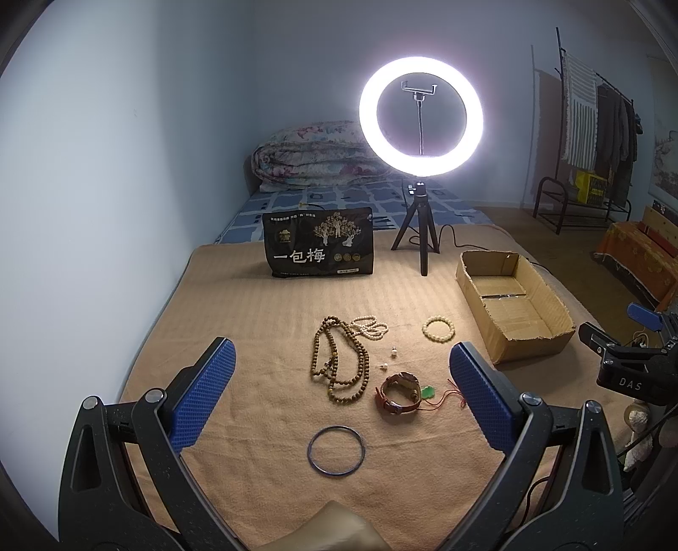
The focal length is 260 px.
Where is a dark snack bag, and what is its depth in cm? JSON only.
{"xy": [302, 242], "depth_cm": 56.1}
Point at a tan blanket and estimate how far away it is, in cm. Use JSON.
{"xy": [427, 466], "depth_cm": 23.5}
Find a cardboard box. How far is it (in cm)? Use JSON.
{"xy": [521, 318], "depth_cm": 41.6}
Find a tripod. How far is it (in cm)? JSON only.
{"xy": [420, 205], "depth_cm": 56.1}
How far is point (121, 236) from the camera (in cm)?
37.7
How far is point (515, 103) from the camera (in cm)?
143.6
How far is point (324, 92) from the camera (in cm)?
141.9
